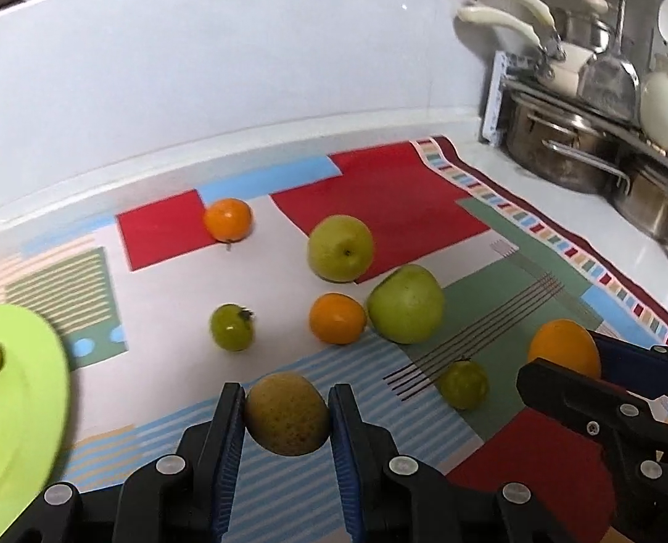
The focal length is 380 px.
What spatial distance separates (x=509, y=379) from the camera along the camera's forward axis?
8.98 inches

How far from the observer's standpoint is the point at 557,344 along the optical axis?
129 millimetres

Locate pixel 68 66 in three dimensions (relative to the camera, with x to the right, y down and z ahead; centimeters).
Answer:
(-22.7, -19.1, 24.1)

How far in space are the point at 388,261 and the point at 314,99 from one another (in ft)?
0.748

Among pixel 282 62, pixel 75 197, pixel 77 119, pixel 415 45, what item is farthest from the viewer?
pixel 415 45

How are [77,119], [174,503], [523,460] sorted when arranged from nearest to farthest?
[174,503] < [523,460] < [77,119]

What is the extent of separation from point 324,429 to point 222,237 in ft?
0.770

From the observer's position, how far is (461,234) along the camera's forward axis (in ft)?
1.177

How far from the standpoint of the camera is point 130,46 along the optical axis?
26.7 centimetres

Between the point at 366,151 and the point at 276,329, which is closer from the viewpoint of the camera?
the point at 276,329

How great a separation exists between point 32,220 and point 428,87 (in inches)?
21.03

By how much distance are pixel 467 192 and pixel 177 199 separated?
32.8 centimetres

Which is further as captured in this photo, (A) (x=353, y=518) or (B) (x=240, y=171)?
(B) (x=240, y=171)

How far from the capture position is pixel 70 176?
11.77 inches

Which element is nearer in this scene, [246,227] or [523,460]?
[523,460]

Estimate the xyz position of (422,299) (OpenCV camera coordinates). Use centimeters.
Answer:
(5.4, 1.6, 22.5)

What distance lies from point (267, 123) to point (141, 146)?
142 mm

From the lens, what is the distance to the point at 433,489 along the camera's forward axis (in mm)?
70

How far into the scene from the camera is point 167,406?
0.195 meters

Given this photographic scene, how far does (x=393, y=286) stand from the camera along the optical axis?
22.9cm

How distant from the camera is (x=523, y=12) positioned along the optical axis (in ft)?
1.517

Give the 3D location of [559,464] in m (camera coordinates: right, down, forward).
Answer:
(0.142, 0.112, 0.179)

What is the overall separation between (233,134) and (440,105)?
0.334 metres
